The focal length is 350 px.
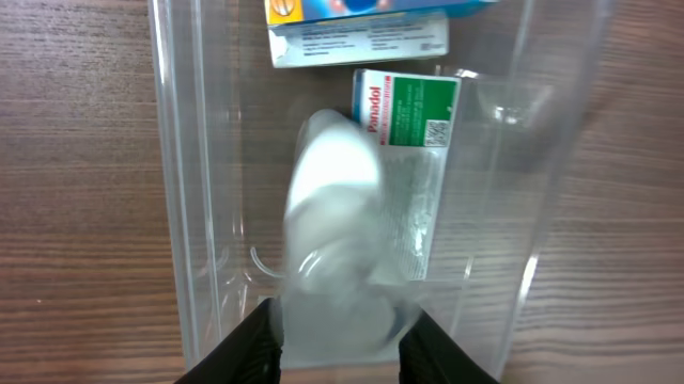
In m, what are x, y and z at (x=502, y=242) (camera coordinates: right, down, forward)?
(0.114, 0.036, 0.250)

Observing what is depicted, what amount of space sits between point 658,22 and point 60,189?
37.1cm

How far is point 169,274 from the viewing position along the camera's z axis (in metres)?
0.221

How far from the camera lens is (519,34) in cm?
20.3

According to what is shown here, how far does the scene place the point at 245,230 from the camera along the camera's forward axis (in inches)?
8.60

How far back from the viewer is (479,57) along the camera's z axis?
0.204m

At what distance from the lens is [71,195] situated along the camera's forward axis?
0.646 ft

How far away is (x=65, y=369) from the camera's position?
0.233 meters

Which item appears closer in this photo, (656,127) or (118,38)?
(118,38)

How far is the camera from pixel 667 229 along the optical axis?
0.268m

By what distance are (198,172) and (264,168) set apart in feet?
0.126

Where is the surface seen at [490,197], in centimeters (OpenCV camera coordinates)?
(9.9, 0.3, 23.6)

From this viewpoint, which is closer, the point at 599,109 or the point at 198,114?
the point at 198,114

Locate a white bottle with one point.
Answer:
[333,230]

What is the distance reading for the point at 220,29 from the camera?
0.181 m

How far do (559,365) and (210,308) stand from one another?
298 mm

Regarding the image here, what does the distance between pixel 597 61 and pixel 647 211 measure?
5.02 inches
